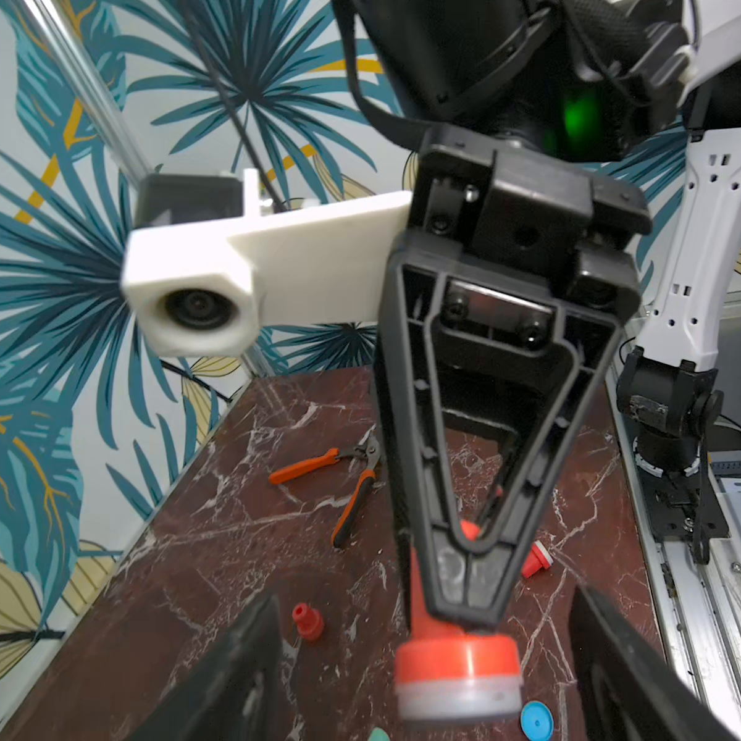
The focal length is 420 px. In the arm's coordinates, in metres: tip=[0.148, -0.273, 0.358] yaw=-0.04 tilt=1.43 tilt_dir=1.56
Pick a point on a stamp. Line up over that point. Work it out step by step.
Stamp: pixel (455, 666)
Going straight down, the gripper lands at: (426, 603)
Error right in the picture ≈ 0.008 m
Error up in the picture ≈ -0.016 m
Picture right, in the arm's axes = (cos(yaw), sin(yaw)) = (cos(-0.04), sin(-0.04)) = (0.999, -0.040)
Picture up, in the arm's axes = (-sin(yaw), cos(yaw)) = (0.040, 0.999)
Move = error right × picture right + error up × picture up = 0.008 × (0.999, -0.040) + (-0.016) × (0.040, 0.999) = (0.007, -0.016) m
New position = tip + move = (0.148, -0.273) + (0.007, -0.016) = (0.155, -0.289) m
Distance to move = √(0.007² + (-0.016)²) = 0.017 m
Lined up before the move (within 0.02 m)? 0.017 < 0.02, so yes
